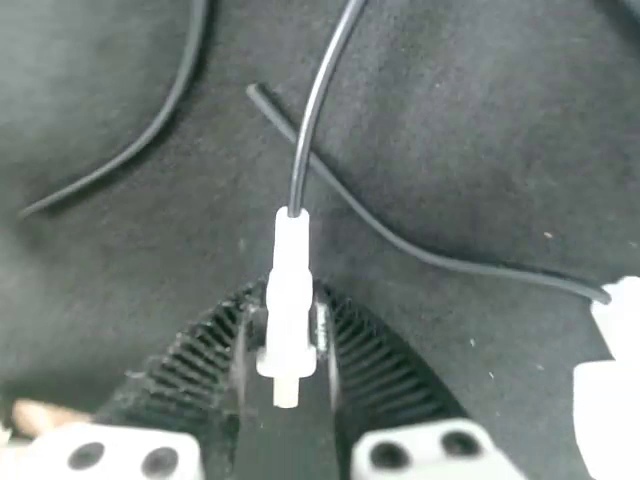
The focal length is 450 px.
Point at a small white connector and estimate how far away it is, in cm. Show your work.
Position in the image: (287, 355)
Edge pixels: (286, 208), (286, 407)
Span in the image = 407 - 208 = 199 px
Actual span ≈ 5.5 cm
Depth = focal length · actual span / span in the image = 450 · 5.5 / 199 = 12.4 cm
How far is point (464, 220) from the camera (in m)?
0.142
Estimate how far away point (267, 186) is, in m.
0.139
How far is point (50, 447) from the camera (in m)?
0.075
